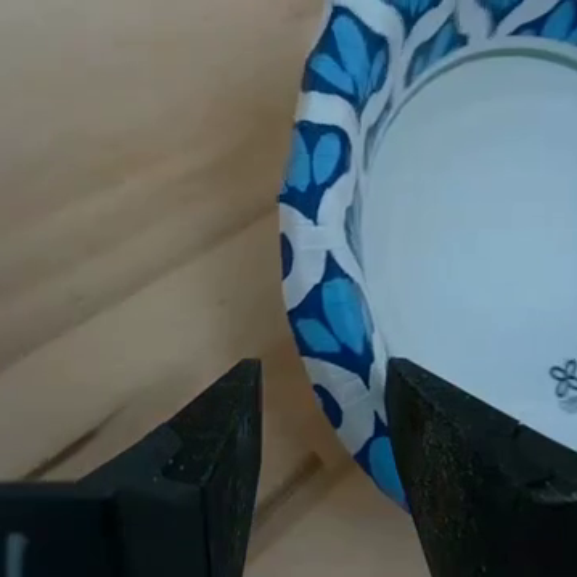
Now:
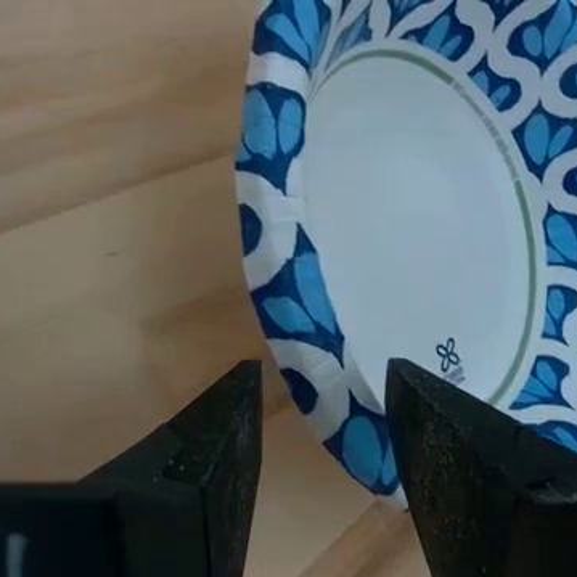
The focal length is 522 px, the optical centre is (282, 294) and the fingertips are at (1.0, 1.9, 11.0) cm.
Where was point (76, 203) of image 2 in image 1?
[184, 260]
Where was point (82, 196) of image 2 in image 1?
[188, 253]
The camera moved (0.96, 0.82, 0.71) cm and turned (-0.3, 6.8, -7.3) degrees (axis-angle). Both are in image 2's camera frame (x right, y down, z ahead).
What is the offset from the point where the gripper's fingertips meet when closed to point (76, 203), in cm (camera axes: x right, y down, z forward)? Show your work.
Match in image 1: (184, 260)
Lens distortion: small
With the camera's turn undone = (184, 260) rotated by (0.3, -6.8, 7.3) degrees = (124, 240)
Parallax in x = 124 - 76 = 48 px
Pixels from centre = 124 - 282 = -158 px
Depth = (focal length * move right - pixels from centre * move ahead) / parallax = (522 * 0.96 - (-158) * 0.71) / 48 = (501.12 - (-112.18)) / 48 = 613.3 / 48 = 12.8 cm
Right of the camera = (x - centre x) * depth / focal length = (76 - 282) * 12.8 / 522 = -5.1 cm
Down from the camera = (y - centre y) * depth / focal length = (203 - 294) * 12.8 / 522 = -2.2 cm
From the fingertips = (right, down, depth) - fingertips = (-5.1, -2.2, 12.8) - (1.0, 1.9, 11.0) = (-6.1, -4.1, 1.8) cm
Between the fingers? no
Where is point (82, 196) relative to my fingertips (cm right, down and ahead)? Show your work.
Match in image 1: (188, 253)
Lens distortion: small
With the camera's turn undone = (188, 253) rotated by (0.3, -6.8, 7.3) degrees = (129, 233)
Parallax in x = 129 - 82 = 47 px
Pixels from centre = 129 - 282 = -153 px
Depth = (focal length * move right - pixels from centre * move ahead) / parallax = (522 * 0.96 - (-153) * 0.71) / 47 = (501.12 - (-108.63)) / 47 = 609.75 / 47 = 13.0 cm
Right of the camera = (x - centre x) * depth / focal length = (82 - 282) * 13.0 / 522 = -5.0 cm
Down from the camera = (y - centre y) * depth / focal length = (196 - 294) * 13.0 / 522 = -2.4 cm
From the fingertips = (right, down, depth) - fingertips = (-5.0, -2.4, 13.0) - (1.0, 1.9, 11.0) = (-6.0, -4.3, 2.0) cm
Between the fingers? no
